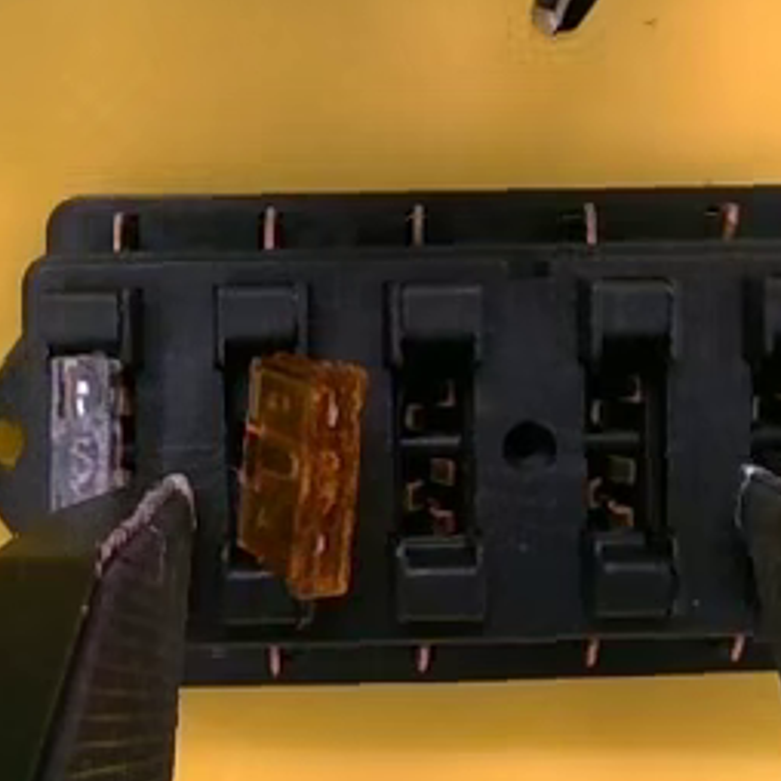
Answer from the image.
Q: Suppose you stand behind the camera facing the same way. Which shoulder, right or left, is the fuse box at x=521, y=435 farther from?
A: left
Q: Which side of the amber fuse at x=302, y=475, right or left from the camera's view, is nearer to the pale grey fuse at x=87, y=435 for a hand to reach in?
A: left
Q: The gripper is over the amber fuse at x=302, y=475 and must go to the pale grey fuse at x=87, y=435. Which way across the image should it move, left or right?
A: left
